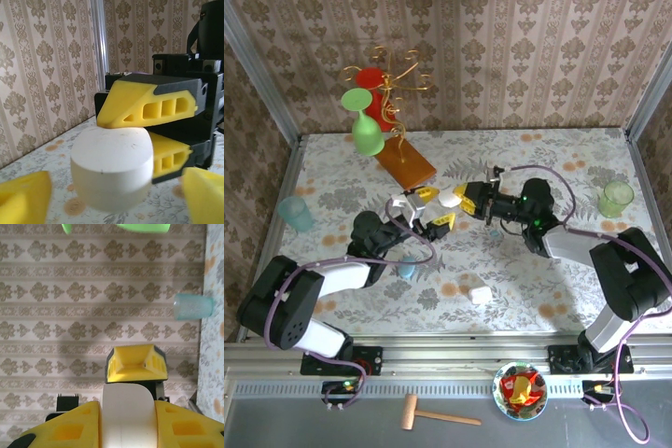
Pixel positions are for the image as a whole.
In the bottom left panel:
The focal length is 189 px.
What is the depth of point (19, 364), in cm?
72.7
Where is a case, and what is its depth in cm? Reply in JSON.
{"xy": [128, 407], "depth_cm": 8.0}
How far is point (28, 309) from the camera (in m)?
0.694
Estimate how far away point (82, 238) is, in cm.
65.4
